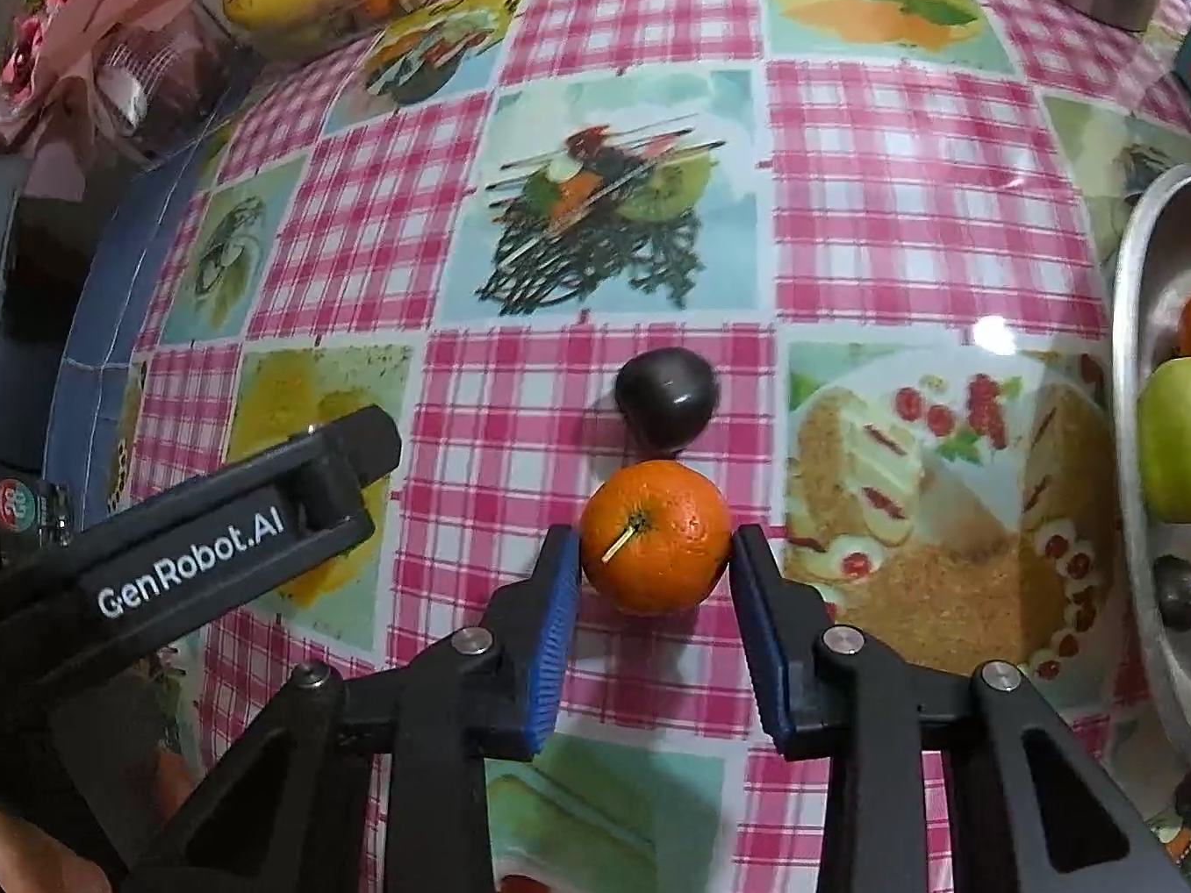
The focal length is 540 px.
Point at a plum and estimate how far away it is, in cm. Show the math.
Pixel: (666, 401)
Edge pixels: (625, 422), (716, 371)
Span in pixels = √((716 − 625)² + (422 − 371)²) = 104 px
Physical span ≈ 2.8 cm
Depth = focal length × physical span / span in pixels = 540 × 2.8 / 104 = 14.5 cm
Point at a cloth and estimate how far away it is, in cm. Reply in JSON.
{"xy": [899, 185], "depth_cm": 16.2}
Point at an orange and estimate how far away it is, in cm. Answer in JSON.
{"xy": [656, 548], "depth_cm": 11.1}
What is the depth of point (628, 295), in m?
0.17
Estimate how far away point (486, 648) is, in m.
0.07
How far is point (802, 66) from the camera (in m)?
0.18
